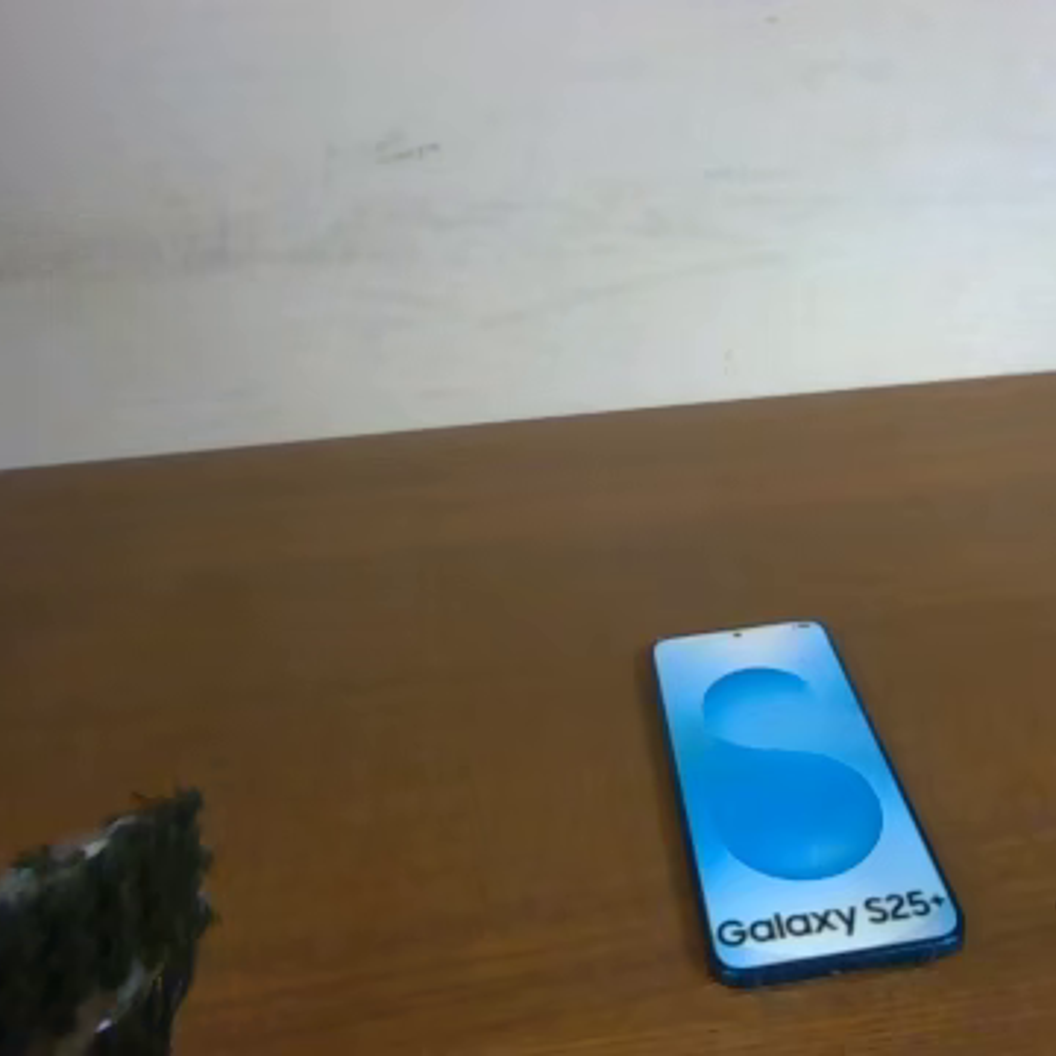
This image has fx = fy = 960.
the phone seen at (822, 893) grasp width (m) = 0.076
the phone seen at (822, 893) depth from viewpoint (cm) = 29.4
